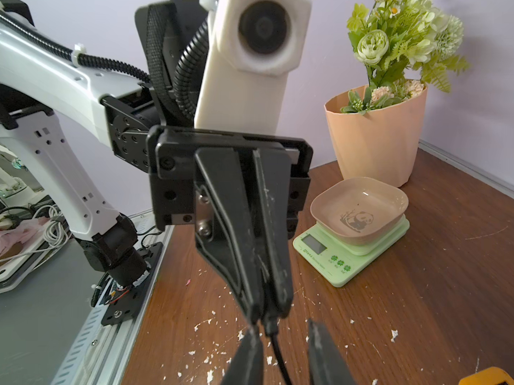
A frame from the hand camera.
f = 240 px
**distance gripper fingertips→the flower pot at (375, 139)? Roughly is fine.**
43 cm

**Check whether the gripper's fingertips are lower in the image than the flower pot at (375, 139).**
yes

